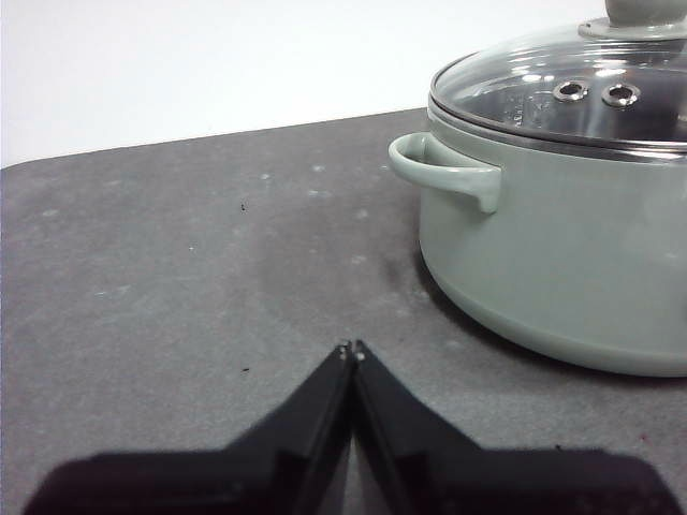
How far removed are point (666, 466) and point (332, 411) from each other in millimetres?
216

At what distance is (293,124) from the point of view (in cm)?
77.3

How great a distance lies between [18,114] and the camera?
2.232ft

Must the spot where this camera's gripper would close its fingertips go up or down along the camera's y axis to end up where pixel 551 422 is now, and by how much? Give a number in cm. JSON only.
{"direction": "down", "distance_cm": 5.9}

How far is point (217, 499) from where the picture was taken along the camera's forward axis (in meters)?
0.052

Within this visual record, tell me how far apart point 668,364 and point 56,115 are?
77.4cm

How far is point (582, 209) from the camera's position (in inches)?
8.80

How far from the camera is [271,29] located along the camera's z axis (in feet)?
2.298

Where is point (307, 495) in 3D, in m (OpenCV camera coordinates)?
(-0.007, 0.036, 0.073)

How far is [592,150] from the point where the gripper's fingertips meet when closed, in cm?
15.1

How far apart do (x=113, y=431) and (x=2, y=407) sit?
82 millimetres

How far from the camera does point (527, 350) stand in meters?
0.303

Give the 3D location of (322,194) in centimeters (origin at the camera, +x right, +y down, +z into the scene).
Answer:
(-3.1, -6.9, 52.7)

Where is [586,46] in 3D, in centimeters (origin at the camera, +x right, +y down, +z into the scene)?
(13.6, -12.3, 28.4)

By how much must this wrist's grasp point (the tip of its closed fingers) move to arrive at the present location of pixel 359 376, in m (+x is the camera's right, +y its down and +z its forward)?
(0.002, -0.001, -0.025)

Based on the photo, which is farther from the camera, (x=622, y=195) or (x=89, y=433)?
(x=89, y=433)

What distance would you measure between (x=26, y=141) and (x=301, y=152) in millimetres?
402

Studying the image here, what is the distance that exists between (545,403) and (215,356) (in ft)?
0.669

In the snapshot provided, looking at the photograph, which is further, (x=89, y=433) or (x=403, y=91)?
(x=403, y=91)

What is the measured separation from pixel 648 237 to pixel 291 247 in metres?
0.288

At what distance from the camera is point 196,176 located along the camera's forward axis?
23.89 inches

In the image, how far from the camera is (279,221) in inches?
18.99

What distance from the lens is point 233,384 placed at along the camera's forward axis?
0.980ft

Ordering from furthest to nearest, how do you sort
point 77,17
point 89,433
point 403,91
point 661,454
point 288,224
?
point 403,91, point 77,17, point 288,224, point 89,433, point 661,454

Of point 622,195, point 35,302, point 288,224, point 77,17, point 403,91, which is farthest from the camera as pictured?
point 403,91

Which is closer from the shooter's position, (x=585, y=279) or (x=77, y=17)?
(x=585, y=279)

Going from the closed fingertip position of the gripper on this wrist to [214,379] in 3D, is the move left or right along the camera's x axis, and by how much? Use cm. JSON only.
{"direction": "left", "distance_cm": 8.6}
